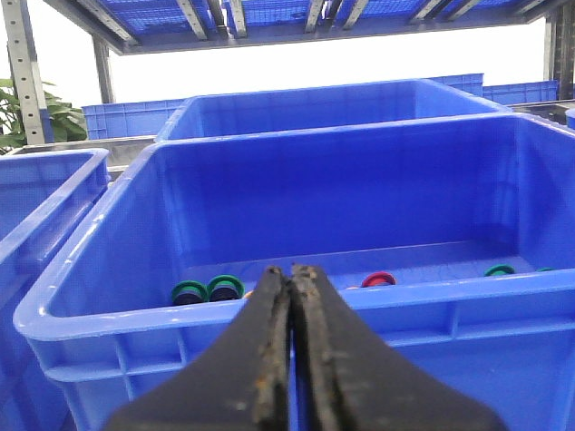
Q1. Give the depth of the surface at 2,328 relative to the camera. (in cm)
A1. 28.3 cm.

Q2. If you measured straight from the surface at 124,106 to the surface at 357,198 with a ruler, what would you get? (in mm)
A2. 1186 mm.

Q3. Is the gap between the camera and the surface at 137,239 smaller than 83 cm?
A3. Yep.

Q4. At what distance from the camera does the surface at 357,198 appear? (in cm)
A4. 52.8 cm.

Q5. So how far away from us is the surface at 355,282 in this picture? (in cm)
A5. 50.2 cm.

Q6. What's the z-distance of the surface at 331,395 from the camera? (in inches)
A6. 2.7 in.

